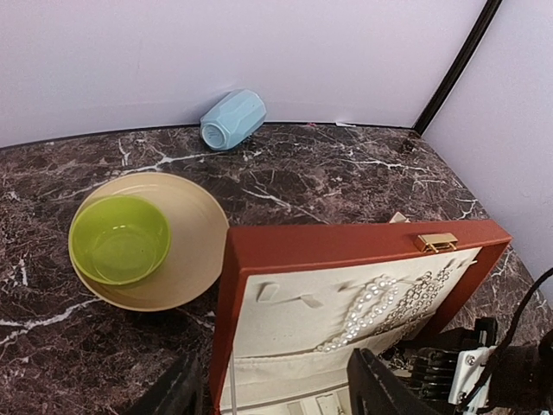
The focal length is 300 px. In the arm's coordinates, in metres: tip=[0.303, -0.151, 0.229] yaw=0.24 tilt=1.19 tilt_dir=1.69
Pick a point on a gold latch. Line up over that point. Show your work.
Gold latch: pixel (435, 242)
Going straight down, the gripper lands at: (211, 408)
Gap right in the image ≈ 0.090 m
Gap up in the image ≈ 0.062 m
Image right, in the arm's axes = (cos(yaw), sin(yaw)) = (cos(0.24), sin(0.24)) = (0.971, 0.238)
Image up, in the arm's axes = (-sin(yaw), cos(yaw)) = (-0.238, 0.971)
Move = gap right × image right + gap up × image up = 0.090 × (0.971, 0.238) + 0.062 × (-0.238, 0.971) = (0.073, 0.082) m
Goal = tip + move = (0.303, -0.151) + (0.073, 0.082) = (0.376, -0.069) m
Distance to move = √(0.073² + 0.082²) = 0.110 m
Lined up before moving (within 0.02 m)? 0.110 ≥ 0.02, so no
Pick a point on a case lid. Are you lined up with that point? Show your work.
Case lid: pixel (295, 281)
Going straight down, the gripper lands at: (211, 408)
Gap right in the image ≈ 0.020 m
Gap up in the image ≈ 0.054 m
Image right, in the arm's axes = (cos(yaw), sin(yaw)) = (cos(0.24), sin(0.24)) = (0.971, 0.238)
Image up, in the arm's axes = (-sin(yaw), cos(yaw)) = (-0.238, 0.971)
Move = gap right × image right + gap up × image up = 0.020 × (0.971, 0.238) + 0.054 × (-0.238, 0.971) = (0.007, 0.057) m
Goal = tip + move = (0.303, -0.151) + (0.007, 0.057) = (0.310, -0.094) m
Distance to move = √(0.007² + 0.057²) = 0.057 m
Lined up (within 0.02 m)? 0.057 ≥ 0.02, so no
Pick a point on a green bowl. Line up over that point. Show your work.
Green bowl: pixel (119, 237)
Going straight down, the gripper lands at: (211, 408)
Gap right in the image ≈ -0.131 m
Gap up in the image ≈ 0.172 m
Image right, in the arm's axes = (cos(yaw), sin(yaw)) = (cos(0.24), sin(0.24)) = (0.971, 0.238)
Image up, in the arm's axes = (-sin(yaw), cos(yaw)) = (-0.238, 0.971)
Move = gap right × image right + gap up × image up = -0.131 × (0.971, 0.238) + 0.172 × (-0.238, 0.971) = (-0.168, 0.136) m
Goal = tip + move = (0.303, -0.151) + (-0.168, 0.136) = (0.135, -0.015) m
Distance to move = √((-0.168)² + 0.136²) = 0.216 m
Lined up before moving (within 0.02 m)? 0.216 ≥ 0.02, so no
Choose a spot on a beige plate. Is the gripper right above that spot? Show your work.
Beige plate: pixel (193, 265)
Going straight down, the gripper lands at: (211, 408)
Gap right in the image ≈ -0.036 m
Gap up in the image ≈ 0.159 m
Image right, in the arm's axes = (cos(yaw), sin(yaw)) = (cos(0.24), sin(0.24)) = (0.971, 0.238)
Image up, in the arm's axes = (-sin(yaw), cos(yaw)) = (-0.238, 0.971)
Move = gap right × image right + gap up × image up = -0.036 × (0.971, 0.238) + 0.159 × (-0.238, 0.971) = (-0.073, 0.146) m
Goal = tip + move = (0.303, -0.151) + (-0.073, 0.146) = (0.230, -0.005) m
Distance to move = √((-0.073)² + 0.146²) = 0.163 m
Lined up (within 0.02 m)? 0.163 ≥ 0.02, so no
